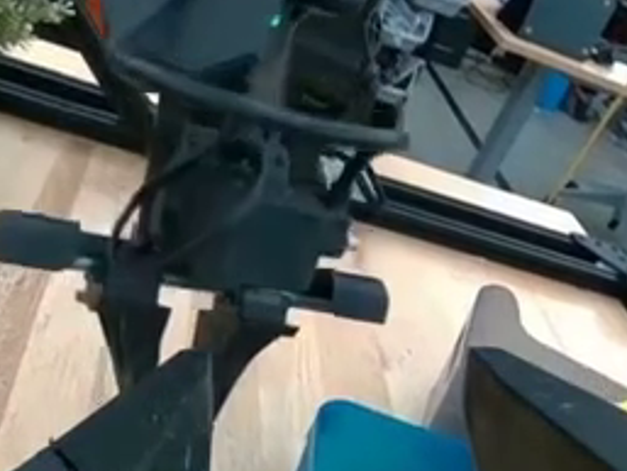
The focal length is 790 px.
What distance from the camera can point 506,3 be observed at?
232.3cm

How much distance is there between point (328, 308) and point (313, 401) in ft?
0.51

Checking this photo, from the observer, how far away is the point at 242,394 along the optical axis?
0.48 m

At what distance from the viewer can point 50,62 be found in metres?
0.73

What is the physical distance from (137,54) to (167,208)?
74 millimetres

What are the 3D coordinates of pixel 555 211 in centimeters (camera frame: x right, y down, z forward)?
(27.4, -2.8, 92.2)

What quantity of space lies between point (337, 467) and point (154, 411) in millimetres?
352

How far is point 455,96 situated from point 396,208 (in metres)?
3.37

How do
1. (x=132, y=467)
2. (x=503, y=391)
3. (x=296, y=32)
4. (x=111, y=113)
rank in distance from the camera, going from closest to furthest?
(x=132, y=467) < (x=503, y=391) < (x=296, y=32) < (x=111, y=113)

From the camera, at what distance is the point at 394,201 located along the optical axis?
77.0 centimetres

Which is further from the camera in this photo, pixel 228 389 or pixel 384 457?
pixel 384 457

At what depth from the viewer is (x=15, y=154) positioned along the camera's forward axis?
1.969 feet

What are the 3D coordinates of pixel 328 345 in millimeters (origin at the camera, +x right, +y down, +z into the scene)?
(9, 77, 554)

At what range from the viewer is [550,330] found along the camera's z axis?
2.286 ft

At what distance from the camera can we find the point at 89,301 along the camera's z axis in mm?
335

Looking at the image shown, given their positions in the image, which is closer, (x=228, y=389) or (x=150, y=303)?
(x=150, y=303)

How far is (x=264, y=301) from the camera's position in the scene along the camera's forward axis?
0.32 meters

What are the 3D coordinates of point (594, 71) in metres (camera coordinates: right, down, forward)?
(0.788, -0.463, 2.285)

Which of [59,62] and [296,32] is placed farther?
[59,62]

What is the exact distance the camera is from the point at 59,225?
0.30m

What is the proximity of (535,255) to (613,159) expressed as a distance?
3.30 metres

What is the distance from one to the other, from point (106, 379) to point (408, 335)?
0.25 meters

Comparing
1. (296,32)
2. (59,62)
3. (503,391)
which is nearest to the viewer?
(503,391)
